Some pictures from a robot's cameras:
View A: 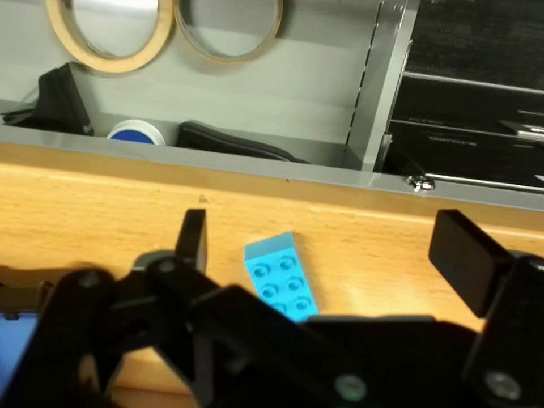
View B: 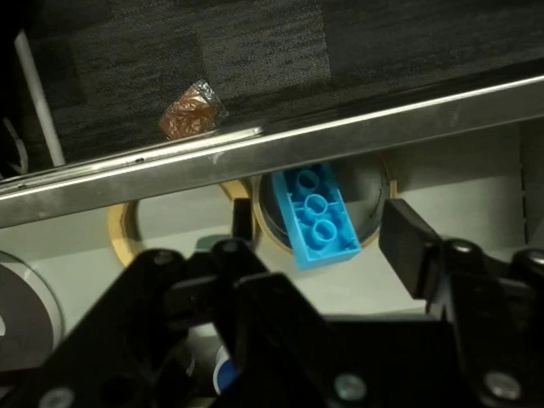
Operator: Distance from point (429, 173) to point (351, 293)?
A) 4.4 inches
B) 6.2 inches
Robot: A
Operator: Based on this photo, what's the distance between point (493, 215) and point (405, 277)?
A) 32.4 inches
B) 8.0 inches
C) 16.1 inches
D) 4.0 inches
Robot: B
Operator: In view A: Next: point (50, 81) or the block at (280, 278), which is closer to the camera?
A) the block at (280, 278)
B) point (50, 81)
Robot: A
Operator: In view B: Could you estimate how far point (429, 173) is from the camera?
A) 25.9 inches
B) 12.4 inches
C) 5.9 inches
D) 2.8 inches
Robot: B
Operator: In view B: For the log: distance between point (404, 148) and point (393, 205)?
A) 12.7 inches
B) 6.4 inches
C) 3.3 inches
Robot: B
